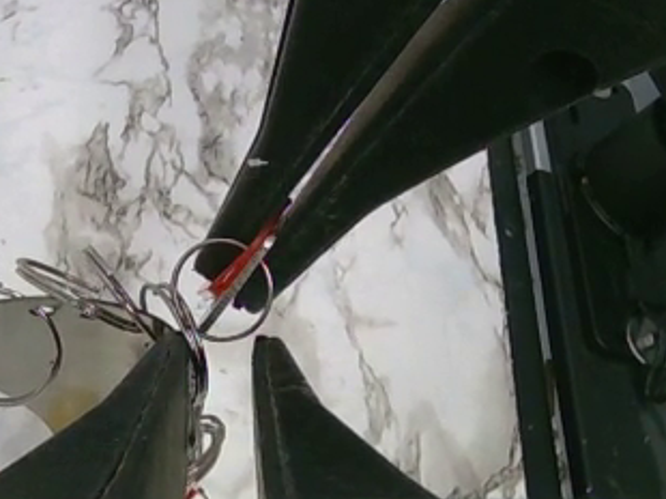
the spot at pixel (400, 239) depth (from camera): 0.408 metres
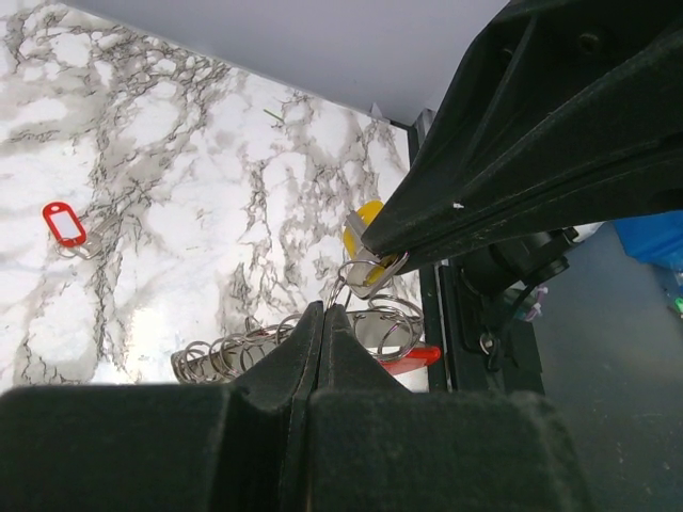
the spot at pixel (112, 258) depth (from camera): 0.366 metres
